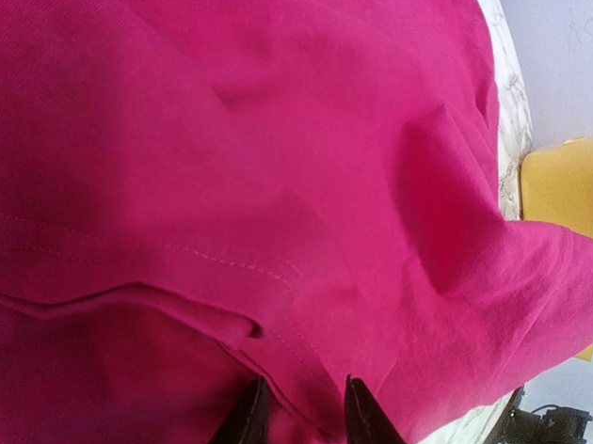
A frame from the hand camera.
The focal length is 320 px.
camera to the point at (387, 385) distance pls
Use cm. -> 13.3 centimeters.
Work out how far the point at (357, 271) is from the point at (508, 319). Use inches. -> 3.2 inches.
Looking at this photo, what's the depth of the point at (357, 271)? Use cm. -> 13.5 centimeters.
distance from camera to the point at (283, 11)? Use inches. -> 3.9 inches.
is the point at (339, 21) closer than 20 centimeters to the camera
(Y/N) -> Y.
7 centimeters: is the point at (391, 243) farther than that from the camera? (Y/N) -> Y.
